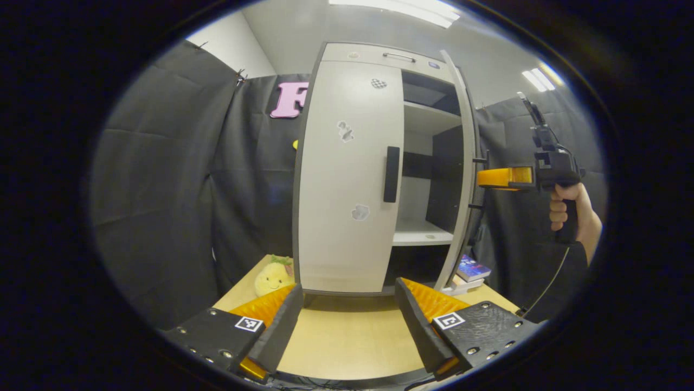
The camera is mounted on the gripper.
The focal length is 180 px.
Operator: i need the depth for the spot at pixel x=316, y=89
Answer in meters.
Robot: 0.400 m
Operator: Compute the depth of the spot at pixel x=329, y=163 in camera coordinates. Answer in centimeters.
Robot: 43.6 cm
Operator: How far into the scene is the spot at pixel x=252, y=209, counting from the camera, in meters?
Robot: 0.896 m
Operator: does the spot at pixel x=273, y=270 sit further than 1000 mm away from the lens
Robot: No
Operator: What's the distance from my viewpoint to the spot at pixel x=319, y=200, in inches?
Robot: 17.8 in
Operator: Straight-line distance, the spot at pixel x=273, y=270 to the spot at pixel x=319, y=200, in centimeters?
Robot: 36.5 cm
